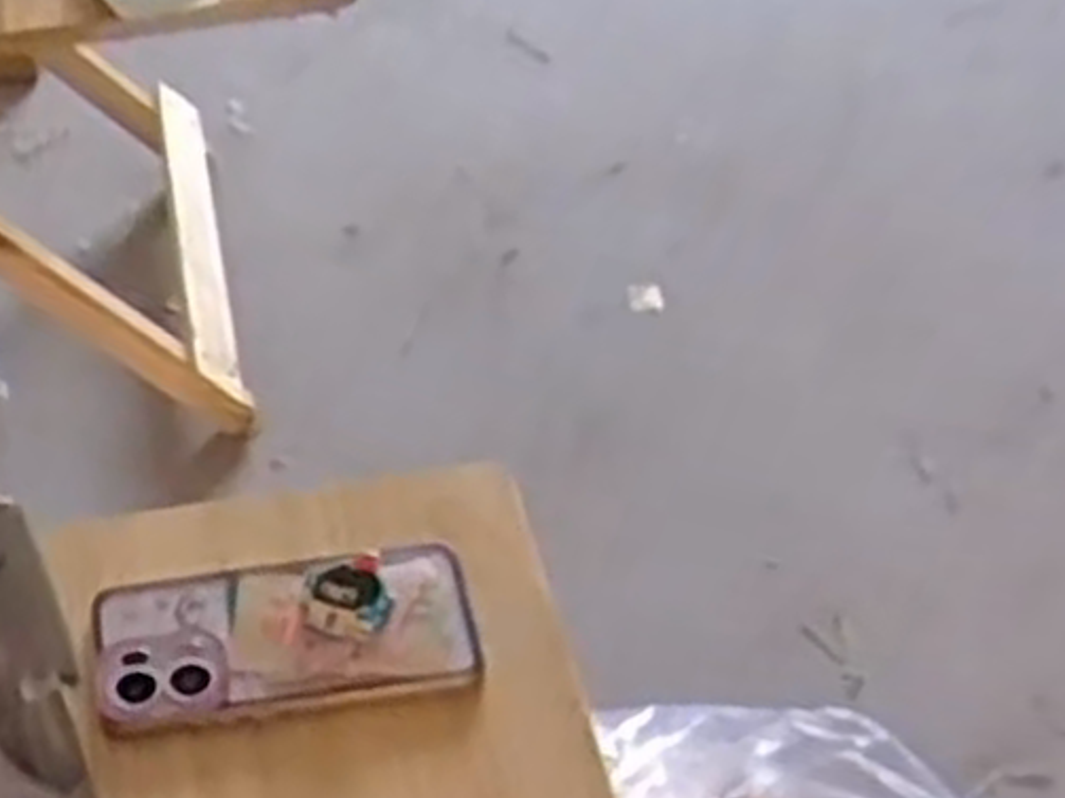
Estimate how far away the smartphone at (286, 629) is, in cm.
72.5
